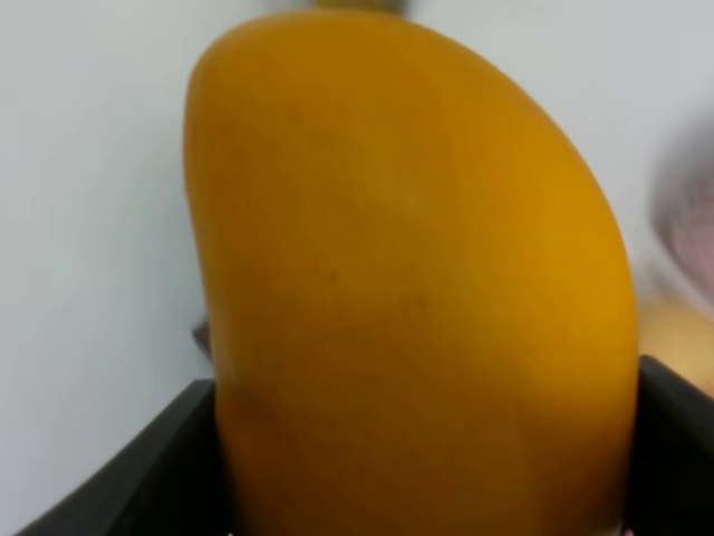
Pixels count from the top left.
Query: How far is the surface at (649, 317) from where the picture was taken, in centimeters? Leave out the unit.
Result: 32.2
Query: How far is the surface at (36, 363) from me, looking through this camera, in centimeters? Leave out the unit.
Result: 28.6
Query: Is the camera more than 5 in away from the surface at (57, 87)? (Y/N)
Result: Y.
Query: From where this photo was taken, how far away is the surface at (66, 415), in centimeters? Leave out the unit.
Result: 28.5
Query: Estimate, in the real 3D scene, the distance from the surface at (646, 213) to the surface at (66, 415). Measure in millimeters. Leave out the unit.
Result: 298
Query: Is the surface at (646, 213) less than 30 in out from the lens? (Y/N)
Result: Y.
